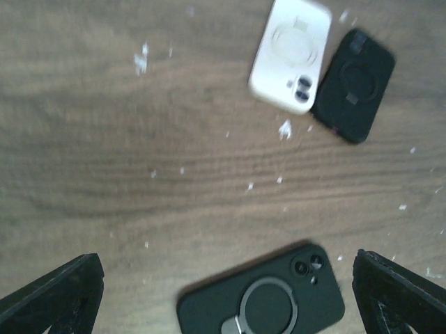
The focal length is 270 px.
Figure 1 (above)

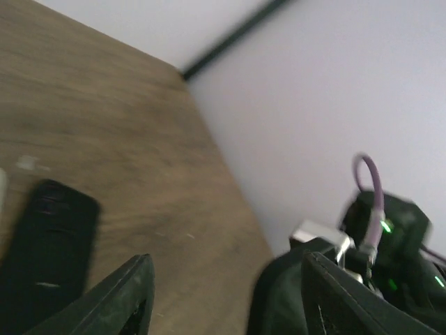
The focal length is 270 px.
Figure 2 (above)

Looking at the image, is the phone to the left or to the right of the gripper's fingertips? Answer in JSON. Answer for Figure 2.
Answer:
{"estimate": "left"}
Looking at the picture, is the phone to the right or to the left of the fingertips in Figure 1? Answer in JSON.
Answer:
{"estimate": "right"}
